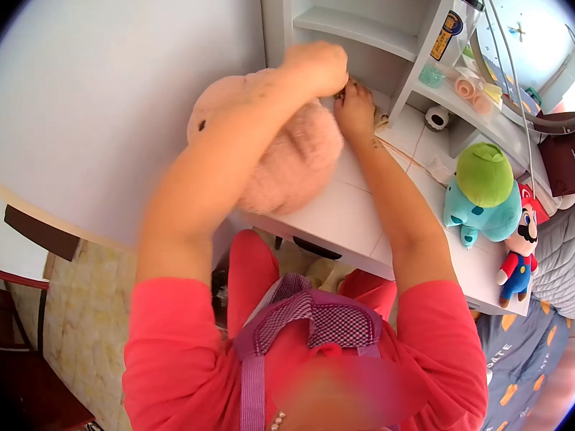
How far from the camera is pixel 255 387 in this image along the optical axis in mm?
162

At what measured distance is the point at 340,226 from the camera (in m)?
0.339

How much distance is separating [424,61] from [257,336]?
45.8 cm

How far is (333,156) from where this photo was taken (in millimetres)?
260

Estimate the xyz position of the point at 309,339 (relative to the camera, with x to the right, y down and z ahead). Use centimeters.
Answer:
(2.9, 16.2, 25.5)

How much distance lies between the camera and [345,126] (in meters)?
0.355

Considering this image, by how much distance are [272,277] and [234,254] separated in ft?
0.415

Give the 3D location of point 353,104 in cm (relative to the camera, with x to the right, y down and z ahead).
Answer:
(11.7, -19.9, 34.8)

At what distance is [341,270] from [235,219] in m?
0.542

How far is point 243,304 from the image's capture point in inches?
20.04

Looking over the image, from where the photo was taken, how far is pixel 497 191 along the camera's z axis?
8.21 inches

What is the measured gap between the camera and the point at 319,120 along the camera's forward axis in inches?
9.25

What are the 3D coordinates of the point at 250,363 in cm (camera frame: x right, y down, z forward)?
(-3.9, 15.6, 19.3)

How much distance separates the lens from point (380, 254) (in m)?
0.320

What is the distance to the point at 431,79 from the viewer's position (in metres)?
0.259
